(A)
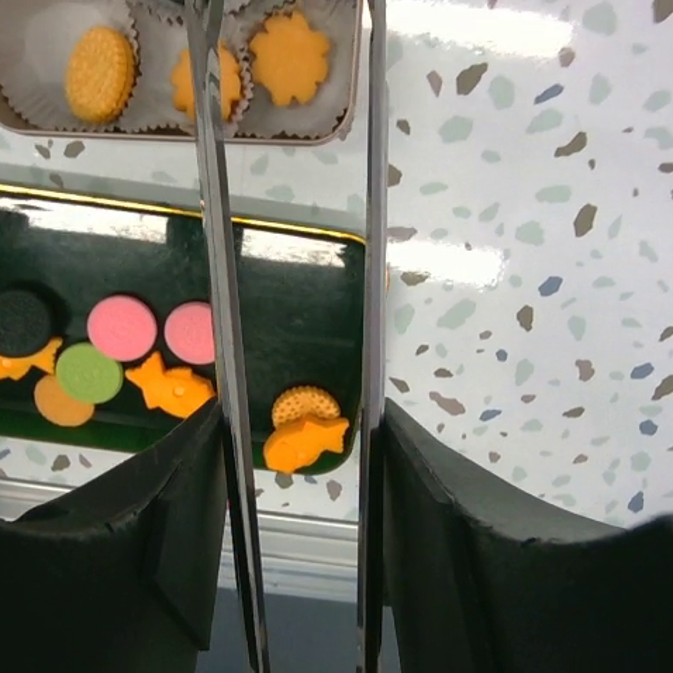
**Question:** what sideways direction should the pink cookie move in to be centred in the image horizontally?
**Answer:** Right

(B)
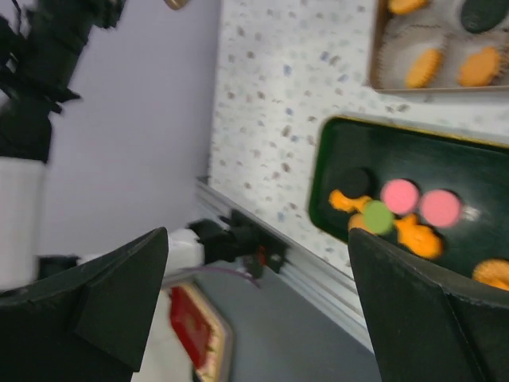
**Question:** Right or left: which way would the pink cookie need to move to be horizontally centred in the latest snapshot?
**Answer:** Left

